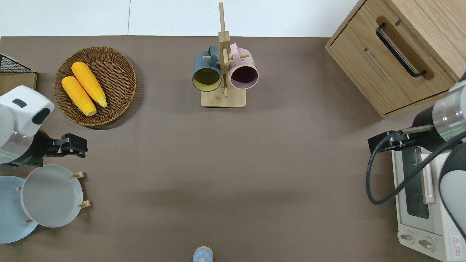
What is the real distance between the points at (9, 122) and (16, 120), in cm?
1.6
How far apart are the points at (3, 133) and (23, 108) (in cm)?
5.6
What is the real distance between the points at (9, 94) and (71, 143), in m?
0.126
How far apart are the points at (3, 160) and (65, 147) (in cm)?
13.1
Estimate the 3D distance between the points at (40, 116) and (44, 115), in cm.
0.6
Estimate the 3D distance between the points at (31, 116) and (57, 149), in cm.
11.3
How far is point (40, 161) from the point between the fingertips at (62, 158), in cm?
4.3
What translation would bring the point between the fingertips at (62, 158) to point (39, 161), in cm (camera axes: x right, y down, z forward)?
-4.0, 0.6, -1.5
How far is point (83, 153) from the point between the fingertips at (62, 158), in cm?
5.6
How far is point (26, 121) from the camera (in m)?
0.393
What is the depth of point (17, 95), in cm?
41.0
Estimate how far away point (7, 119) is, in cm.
36.6
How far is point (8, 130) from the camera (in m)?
0.367
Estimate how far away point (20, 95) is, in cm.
41.0
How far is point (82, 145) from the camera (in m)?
0.536
